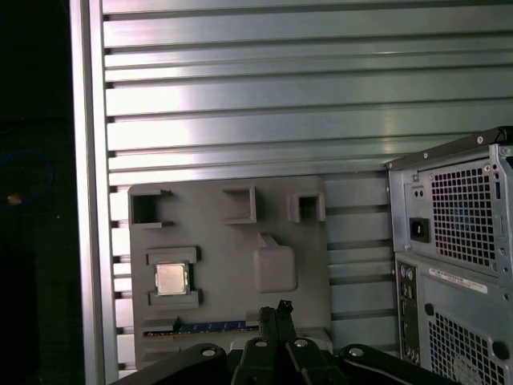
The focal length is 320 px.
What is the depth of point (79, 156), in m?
0.361
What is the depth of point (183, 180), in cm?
36.5
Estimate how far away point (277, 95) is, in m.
0.369
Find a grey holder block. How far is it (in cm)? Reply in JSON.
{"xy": [273, 260], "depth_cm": 21.6}
